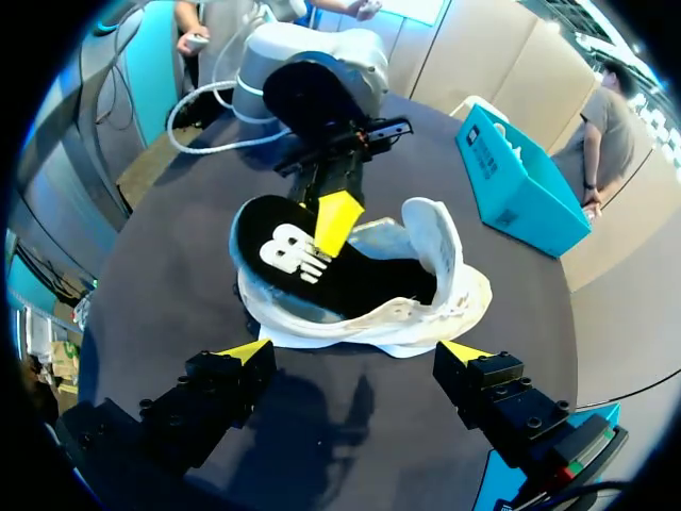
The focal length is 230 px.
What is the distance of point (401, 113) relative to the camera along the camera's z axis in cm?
56.7

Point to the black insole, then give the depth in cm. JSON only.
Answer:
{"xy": [309, 261], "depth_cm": 13.6}

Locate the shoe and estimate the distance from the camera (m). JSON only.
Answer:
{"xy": [427, 308], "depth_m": 0.162}

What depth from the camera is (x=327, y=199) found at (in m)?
0.14

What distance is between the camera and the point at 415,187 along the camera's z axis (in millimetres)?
390

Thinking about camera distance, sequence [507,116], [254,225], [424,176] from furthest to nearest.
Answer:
[507,116]
[424,176]
[254,225]

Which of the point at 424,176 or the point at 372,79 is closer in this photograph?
the point at 372,79

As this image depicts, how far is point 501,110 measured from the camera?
50.38 inches

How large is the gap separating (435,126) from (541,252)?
0.48 m

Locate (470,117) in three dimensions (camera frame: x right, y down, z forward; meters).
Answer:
(0.324, -0.405, 0.473)

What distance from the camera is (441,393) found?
22.7cm

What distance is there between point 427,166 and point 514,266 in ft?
0.91

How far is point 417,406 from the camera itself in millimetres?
216

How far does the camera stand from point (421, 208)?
149mm

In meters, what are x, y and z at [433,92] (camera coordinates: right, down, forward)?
(0.653, -1.424, 1.399)

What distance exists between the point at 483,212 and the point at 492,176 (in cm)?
8.1

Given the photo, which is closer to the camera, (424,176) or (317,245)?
(317,245)

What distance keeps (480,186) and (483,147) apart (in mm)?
105

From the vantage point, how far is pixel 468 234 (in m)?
0.36
